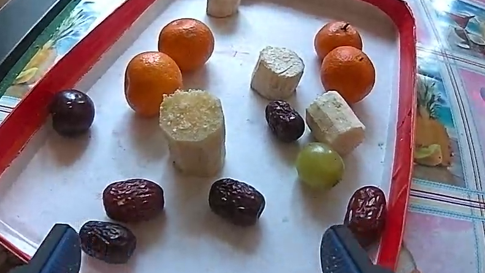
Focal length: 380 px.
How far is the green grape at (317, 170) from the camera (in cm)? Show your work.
Physical size ≈ 2.1 cm
Endpoints: (310, 186), (329, 147)
Size in pixels = √((329 - 310)² + (186 - 147)²) = 43 px
Depth = focal length × physical size / size in pixels = 380 × 2.1 / 43 = 18.6 cm
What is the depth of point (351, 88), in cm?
20.5
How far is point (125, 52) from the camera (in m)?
0.26
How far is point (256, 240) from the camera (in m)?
0.17
